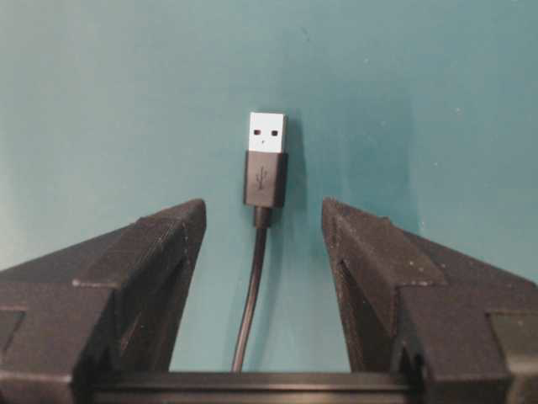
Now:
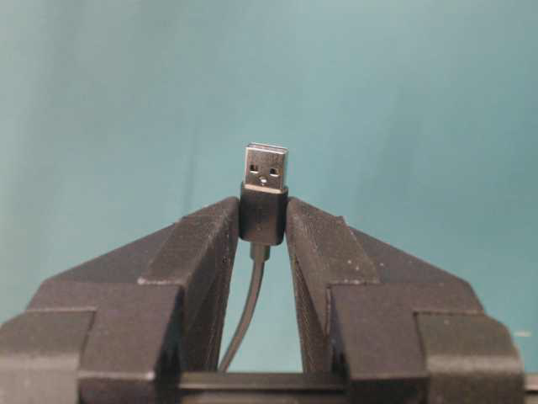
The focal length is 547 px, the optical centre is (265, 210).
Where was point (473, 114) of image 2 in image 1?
out of view
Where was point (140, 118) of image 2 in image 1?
[19, 166]
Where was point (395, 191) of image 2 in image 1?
[389, 137]
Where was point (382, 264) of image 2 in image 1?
on the gripper
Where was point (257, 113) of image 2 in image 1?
[154, 103]
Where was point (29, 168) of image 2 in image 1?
out of view
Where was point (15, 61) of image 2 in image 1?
out of view
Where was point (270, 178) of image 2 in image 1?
moved
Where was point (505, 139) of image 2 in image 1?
out of view
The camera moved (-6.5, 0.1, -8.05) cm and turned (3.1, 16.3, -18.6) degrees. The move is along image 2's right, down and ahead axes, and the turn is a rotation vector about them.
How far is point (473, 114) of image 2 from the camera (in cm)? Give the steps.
Match in image 1: out of view, so can't triangulate
Depth by eye ~ 24.8 cm
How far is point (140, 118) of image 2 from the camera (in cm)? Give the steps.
Match in image 1: (19, 166)
Lens distortion: small
Corrected for the turn = (19, 166) rotated by (-3.1, -16.3, 18.6) degrees = (-167, 72)
Disparity in x = -167 - 140 = -307 px
Pixels from centre = -167 - 265 = -432 px
Depth = (focal length * move right - pixels from centre * move ahead) / disparity = (547 * (-6.5) - (-432) * (-8.05)) / (-307) = (-3555.5 - 3477.6) / (-307) = -7033.1 / (-307) = 22.9 cm
